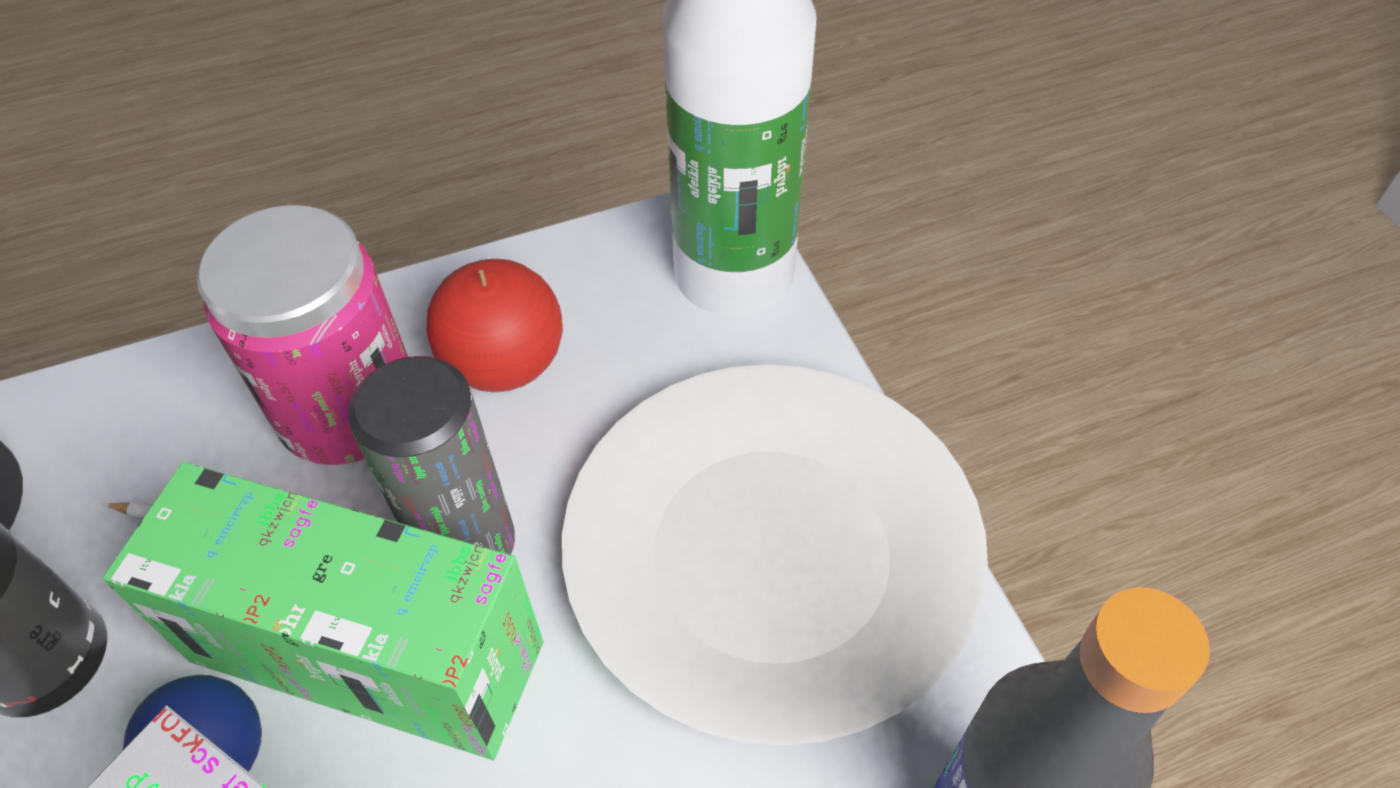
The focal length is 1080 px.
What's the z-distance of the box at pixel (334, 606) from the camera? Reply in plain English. Approximately 0.452 meters.
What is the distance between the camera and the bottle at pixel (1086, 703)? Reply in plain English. Estimated at 0.315 meters.
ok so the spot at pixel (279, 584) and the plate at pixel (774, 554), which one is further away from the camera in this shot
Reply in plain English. The plate at pixel (774, 554) is farther.
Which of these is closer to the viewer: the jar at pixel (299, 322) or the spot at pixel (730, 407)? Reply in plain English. Looks like the jar at pixel (299, 322).
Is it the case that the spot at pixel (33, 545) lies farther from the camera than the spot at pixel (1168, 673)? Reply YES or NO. YES.
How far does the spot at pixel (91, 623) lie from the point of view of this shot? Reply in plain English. 0.533 meters from the camera.
